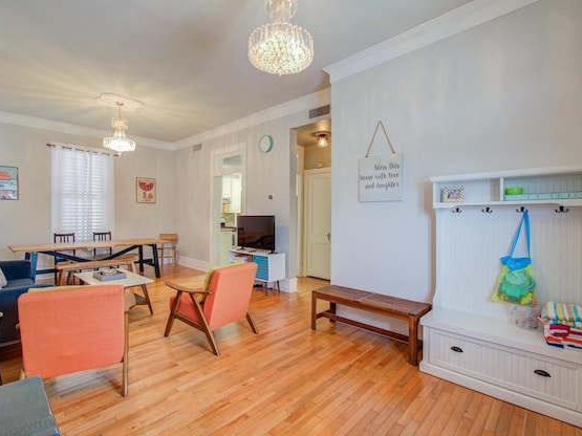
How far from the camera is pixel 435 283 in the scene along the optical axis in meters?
2.83

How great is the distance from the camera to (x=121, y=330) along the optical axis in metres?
2.10

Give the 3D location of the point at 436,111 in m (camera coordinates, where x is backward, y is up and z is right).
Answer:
(-2.83, 0.99, 1.36)

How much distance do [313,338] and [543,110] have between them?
9.14ft

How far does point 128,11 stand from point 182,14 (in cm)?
47

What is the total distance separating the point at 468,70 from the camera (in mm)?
2656

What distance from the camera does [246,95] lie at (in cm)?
441

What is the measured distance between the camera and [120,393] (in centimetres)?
210

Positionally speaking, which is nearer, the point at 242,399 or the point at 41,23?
the point at 242,399

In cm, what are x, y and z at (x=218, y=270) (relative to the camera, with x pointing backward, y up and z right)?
(-271, -49, -67)

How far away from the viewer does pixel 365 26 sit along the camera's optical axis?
9.27 ft

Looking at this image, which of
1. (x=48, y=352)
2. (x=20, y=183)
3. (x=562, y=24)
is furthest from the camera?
(x=20, y=183)

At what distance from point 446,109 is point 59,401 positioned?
3.86 metres

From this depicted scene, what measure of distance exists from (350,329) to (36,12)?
4298mm

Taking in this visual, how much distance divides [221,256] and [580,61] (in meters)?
5.83

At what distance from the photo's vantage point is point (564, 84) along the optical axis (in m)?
2.25

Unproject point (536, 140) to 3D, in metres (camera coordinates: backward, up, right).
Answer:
(-2.36, 0.59, 1.88)

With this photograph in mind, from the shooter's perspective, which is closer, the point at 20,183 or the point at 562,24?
the point at 562,24

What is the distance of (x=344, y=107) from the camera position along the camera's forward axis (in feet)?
11.5

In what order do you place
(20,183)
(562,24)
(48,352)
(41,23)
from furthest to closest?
(20,183), (41,23), (562,24), (48,352)

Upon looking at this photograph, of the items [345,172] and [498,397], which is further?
[345,172]

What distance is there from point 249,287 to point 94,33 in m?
2.93

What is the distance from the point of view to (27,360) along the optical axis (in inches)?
72.4
